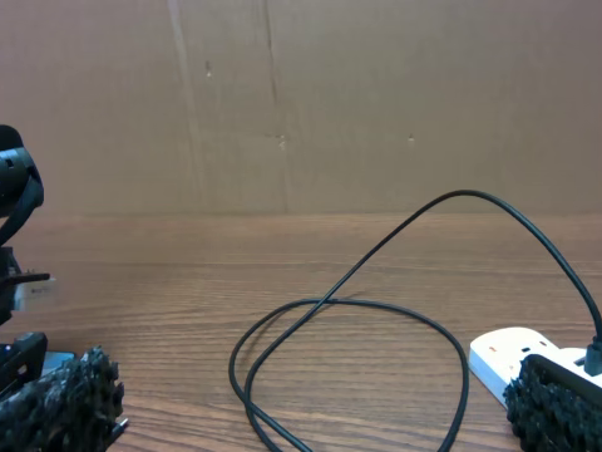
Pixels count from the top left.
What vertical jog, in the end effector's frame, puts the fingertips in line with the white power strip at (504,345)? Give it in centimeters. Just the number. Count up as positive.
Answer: -14.5
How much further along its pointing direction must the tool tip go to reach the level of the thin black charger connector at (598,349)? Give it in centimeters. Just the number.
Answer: 11.2
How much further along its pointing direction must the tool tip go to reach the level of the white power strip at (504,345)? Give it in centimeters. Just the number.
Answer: 17.6
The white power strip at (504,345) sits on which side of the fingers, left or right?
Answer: right
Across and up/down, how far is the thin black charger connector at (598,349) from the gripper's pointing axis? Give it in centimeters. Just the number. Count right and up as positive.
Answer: [16.0, -9.2]
